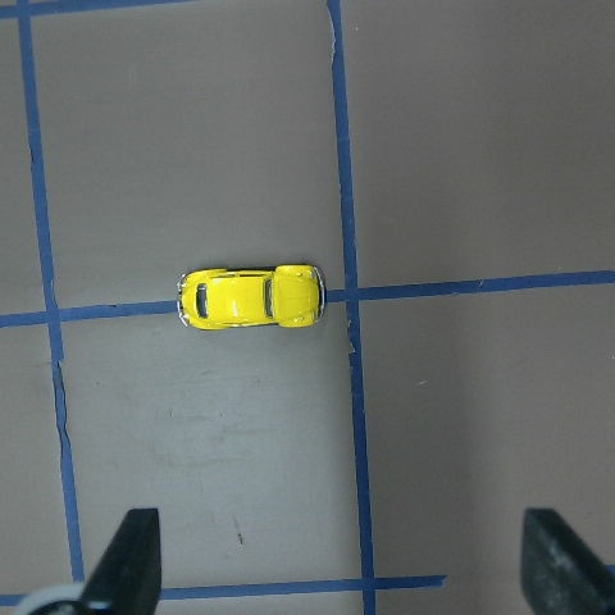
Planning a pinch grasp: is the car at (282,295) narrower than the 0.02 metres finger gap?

Nope.

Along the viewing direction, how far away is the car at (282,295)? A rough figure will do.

44 centimetres.

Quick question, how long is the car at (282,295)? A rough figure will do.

11 centimetres.

